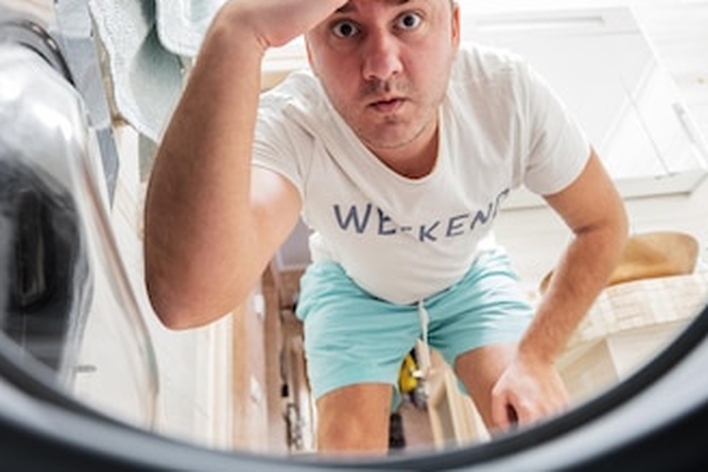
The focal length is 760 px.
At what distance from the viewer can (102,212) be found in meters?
0.74

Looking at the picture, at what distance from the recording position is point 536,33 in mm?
2202

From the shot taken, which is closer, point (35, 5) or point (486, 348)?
point (35, 5)

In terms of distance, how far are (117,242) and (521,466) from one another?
0.65m

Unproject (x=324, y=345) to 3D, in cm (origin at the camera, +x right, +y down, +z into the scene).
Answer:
(-5, 18, 126)

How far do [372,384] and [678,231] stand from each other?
1097 millimetres

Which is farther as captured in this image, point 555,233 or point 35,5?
point 555,233

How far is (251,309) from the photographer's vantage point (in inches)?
84.7

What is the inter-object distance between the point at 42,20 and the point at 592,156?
887 millimetres

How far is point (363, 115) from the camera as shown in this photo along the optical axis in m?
1.05

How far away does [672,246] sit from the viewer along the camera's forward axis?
6.09 ft

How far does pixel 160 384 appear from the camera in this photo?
1.06 m

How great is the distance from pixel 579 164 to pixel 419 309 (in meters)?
0.34

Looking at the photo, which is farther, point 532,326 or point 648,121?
point 648,121

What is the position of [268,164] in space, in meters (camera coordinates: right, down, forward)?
(-0.11, -0.09, 1.01)

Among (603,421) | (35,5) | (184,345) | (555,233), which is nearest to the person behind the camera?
(603,421)

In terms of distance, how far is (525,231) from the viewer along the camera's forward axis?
194 cm

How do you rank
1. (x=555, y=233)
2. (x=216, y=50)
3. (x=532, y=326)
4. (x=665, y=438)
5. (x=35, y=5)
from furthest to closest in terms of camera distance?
(x=555, y=233) > (x=532, y=326) > (x=216, y=50) > (x=35, y=5) > (x=665, y=438)

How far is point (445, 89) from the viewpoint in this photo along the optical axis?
3.61 ft

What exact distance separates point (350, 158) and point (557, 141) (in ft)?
1.09

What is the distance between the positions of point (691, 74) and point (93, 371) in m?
2.09

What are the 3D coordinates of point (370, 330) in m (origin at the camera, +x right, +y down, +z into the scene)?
(0.03, 0.15, 1.24)

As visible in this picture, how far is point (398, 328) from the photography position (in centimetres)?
126
